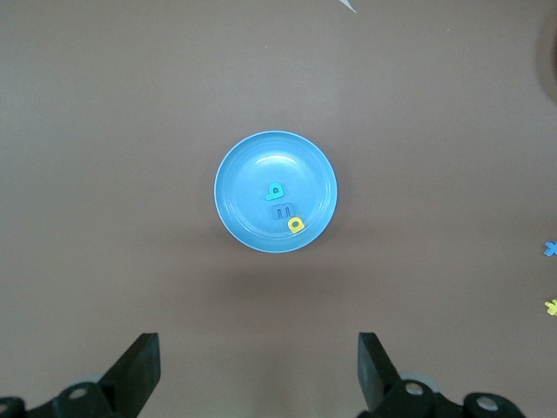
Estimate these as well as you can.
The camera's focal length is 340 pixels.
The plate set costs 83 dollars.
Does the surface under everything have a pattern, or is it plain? It looks plain and smooth, with only soft shadows and faint reflections.
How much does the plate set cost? The plate set costs 83 dollars.
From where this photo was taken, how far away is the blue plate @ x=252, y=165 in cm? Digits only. 55.2
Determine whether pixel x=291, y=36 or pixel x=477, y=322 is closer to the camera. pixel x=291, y=36
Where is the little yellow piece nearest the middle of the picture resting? It is on the blue plate.
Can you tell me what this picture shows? A round blue plate holding a few small colourful letter-like pieces sits on a plain greyish-brown surface, with two dark gripper fingers at the bottom and a couple of small pieces at the right edge.
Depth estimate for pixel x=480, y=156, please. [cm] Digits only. 55.4
